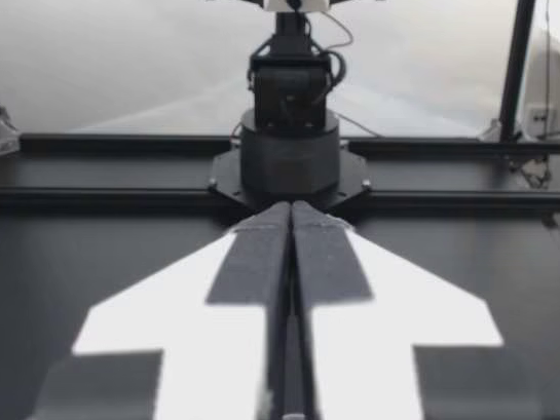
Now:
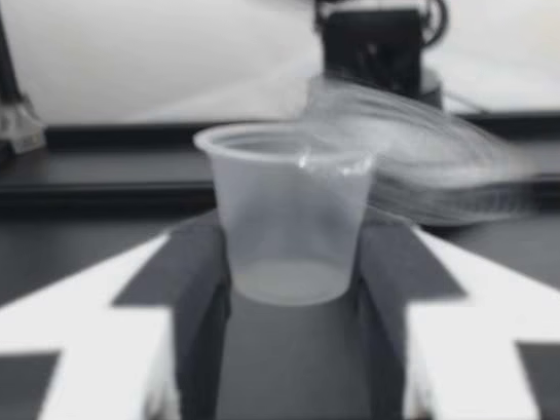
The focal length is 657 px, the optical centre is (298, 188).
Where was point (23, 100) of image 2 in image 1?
[1, 112]
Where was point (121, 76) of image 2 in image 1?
[81, 92]
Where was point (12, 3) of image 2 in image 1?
out of view
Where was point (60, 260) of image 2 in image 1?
[56, 248]
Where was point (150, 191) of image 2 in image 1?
[119, 196]
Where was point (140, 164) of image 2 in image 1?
[104, 171]
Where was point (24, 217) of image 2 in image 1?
[19, 213]
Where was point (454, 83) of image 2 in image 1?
[353, 111]
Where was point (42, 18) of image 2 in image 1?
[15, 42]
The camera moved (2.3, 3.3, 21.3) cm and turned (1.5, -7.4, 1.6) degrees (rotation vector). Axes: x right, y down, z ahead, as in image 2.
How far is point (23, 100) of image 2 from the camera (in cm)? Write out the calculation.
Same point in image 1: (1, 112)
Lens distortion: small
With the camera's turn undone = (1, 112) rotated by (-1.5, 7.4, -1.6) degrees = (97, 139)
Shift in x = 97 − 23 = 74 px
Pixels from centre = 97 − 298 = -201 px
Depth = (focal length × move right − pixels from centre × move ahead) / shift = (657 × 2.3 − (-201) × 21.3) / 74 = (1511.1 − (-4281.3)) / 74 = 5792.4 / 74 = 78.3 cm
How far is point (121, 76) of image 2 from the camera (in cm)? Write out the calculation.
Same point in image 1: (81, 92)
Lens distortion: small
With the camera's turn undone = (81, 92) rotated by (-1.5, 7.4, -1.6) degrees = (170, 117)
Shift in x = 170 − 121 = 49 px
Pixels from centre = 170 − 298 = -128 px
Depth = (focal length × move right − pixels from centre × move ahead) / shift = (657 × 2.3 − (-128) × 21.3) / 49 = (1511.1 − (-2726.4)) / 49 = 4237.5 / 49 = 86.5 cm
